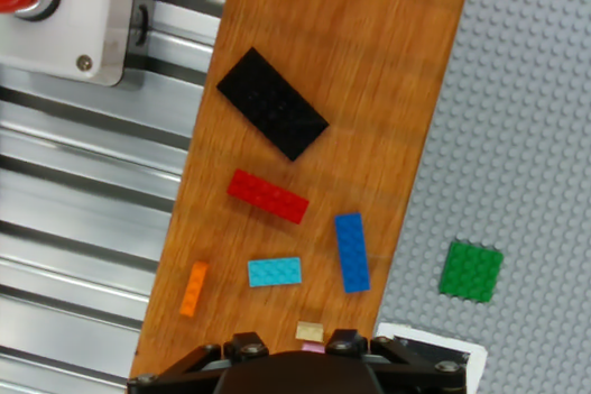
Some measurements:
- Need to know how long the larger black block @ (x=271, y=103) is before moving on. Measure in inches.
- Approx. 2.5 inches
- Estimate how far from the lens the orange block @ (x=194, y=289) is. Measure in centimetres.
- Approx. 30.9 centimetres
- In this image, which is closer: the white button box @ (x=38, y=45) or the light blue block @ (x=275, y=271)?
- The white button box
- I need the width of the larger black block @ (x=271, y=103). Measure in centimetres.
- Approx. 3.2 centimetres
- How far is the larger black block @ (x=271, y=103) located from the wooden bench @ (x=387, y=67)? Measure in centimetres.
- Approx. 7.2 centimetres
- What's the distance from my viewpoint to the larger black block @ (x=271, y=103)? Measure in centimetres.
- Approx. 29.9 centimetres
